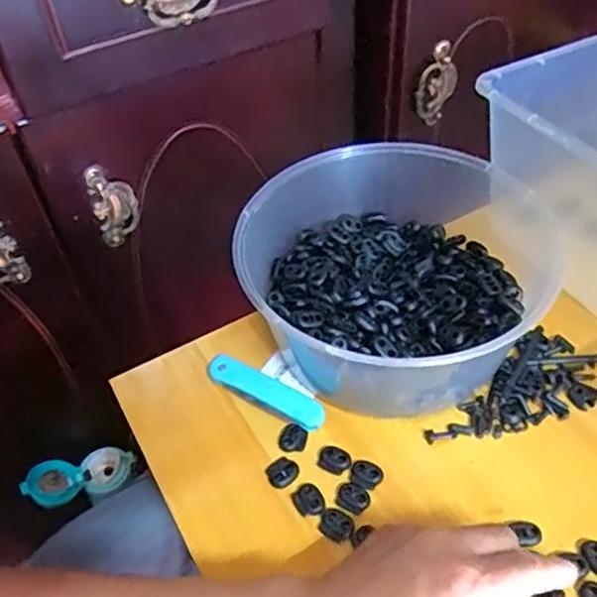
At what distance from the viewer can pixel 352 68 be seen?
64.5cm

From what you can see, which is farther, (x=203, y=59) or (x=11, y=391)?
(x=11, y=391)

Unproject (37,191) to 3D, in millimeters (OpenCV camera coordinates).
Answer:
(-233, -95, 567)

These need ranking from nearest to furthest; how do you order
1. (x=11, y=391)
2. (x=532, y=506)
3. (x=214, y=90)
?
(x=532, y=506), (x=214, y=90), (x=11, y=391)

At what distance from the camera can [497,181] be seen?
57.9 centimetres

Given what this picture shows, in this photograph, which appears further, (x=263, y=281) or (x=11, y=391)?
(x=11, y=391)

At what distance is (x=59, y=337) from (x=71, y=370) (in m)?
0.055

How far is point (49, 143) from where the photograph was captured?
542 mm

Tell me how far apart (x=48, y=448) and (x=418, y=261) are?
0.535 meters

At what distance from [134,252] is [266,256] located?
0.717ft

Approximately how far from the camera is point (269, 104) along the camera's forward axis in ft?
2.029

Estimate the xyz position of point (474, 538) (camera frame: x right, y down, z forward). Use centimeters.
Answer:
(9.5, 13.0, 34.5)

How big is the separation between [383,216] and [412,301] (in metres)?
0.113

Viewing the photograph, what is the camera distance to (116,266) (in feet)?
2.209

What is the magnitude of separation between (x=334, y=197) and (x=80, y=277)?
0.293 metres

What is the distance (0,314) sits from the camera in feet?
2.150

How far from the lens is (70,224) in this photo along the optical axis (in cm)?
60.1

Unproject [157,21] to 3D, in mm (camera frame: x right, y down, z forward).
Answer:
(-111, -218, 500)

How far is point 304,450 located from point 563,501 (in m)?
0.172

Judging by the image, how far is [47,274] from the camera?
0.639 metres

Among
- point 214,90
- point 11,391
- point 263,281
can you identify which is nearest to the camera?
point 263,281

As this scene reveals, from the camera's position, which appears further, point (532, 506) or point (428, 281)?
point (428, 281)

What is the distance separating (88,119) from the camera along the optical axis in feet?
1.773
